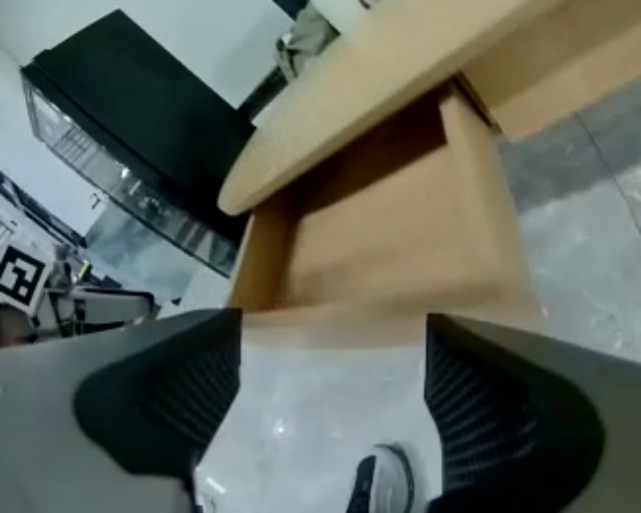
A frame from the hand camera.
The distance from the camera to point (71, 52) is 0.549 metres.
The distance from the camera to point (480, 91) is 0.211 metres.
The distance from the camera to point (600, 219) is 0.394 metres.
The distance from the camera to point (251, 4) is 0.862 metres.
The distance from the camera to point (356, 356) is 0.710 metres.
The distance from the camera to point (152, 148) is 0.710 metres.
